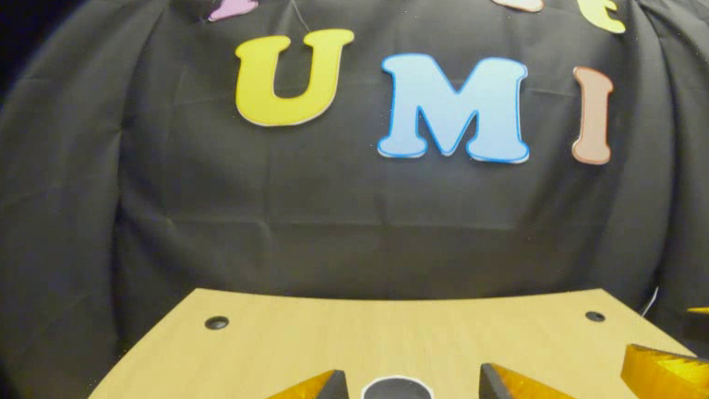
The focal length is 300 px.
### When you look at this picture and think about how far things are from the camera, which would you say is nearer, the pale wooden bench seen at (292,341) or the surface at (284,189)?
The pale wooden bench seen at (292,341).

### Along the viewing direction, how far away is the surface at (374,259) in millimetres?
753 millimeters.

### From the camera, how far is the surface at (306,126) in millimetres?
730 millimeters.

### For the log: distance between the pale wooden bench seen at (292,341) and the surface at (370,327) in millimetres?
180 millimeters.

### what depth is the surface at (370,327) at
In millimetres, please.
601 millimeters.

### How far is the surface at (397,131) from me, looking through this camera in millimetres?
707 millimeters.

